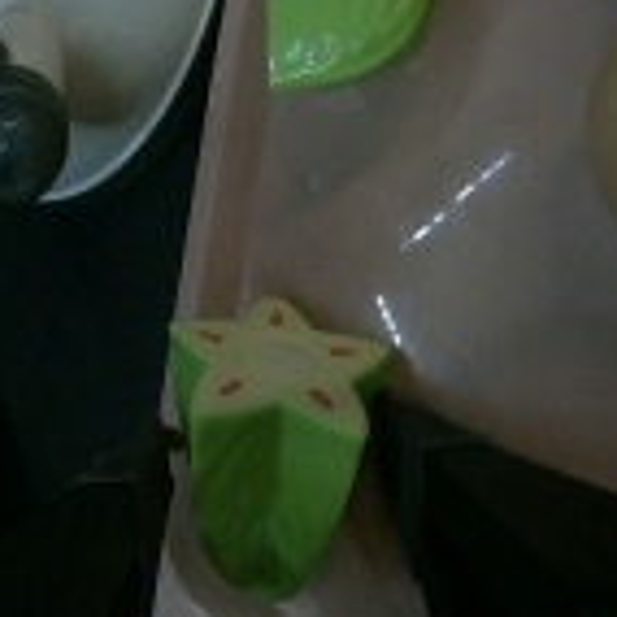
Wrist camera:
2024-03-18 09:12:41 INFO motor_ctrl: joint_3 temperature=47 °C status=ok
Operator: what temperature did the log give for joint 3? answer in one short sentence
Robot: the log gave joint 3's temperature as 47 °c.
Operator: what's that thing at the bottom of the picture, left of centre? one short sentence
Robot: it's a toy star fruit, cut to show its pale inside.
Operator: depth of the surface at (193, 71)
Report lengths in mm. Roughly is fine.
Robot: around 180 mm
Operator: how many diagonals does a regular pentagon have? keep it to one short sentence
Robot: a regular pentagon has five diagonals.
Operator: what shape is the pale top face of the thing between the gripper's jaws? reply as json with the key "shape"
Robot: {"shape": "star"}
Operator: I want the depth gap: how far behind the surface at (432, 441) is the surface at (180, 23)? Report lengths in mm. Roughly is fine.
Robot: around 50 mm
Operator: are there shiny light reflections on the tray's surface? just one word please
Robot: yes
